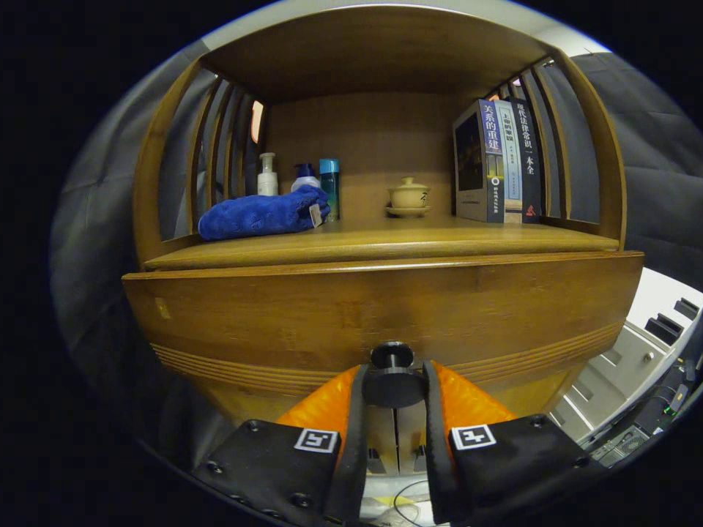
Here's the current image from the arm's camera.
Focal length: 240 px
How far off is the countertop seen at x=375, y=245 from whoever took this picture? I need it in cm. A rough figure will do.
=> Around 18cm.
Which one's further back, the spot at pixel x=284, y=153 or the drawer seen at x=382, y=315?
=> I'd go with the spot at pixel x=284, y=153.
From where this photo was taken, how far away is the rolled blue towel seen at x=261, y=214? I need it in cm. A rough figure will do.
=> 29cm or so.
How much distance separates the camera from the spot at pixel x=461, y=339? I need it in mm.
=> The camera is 151mm from the spot at pixel x=461, y=339.
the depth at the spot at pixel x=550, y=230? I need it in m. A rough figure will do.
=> That's 0.22m.
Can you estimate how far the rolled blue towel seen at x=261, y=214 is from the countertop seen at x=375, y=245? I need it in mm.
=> Around 187mm.
